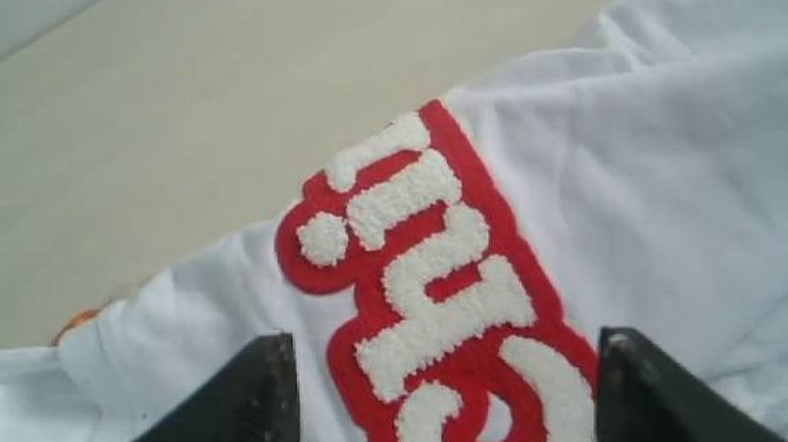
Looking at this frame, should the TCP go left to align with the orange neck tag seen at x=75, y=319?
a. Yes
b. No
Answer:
a. Yes
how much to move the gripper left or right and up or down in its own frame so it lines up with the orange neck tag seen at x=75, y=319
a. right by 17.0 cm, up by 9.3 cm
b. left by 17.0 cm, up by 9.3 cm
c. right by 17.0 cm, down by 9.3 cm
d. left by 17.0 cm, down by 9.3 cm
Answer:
d. left by 17.0 cm, down by 9.3 cm
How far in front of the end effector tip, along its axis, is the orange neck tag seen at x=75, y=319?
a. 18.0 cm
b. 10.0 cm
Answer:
a. 18.0 cm
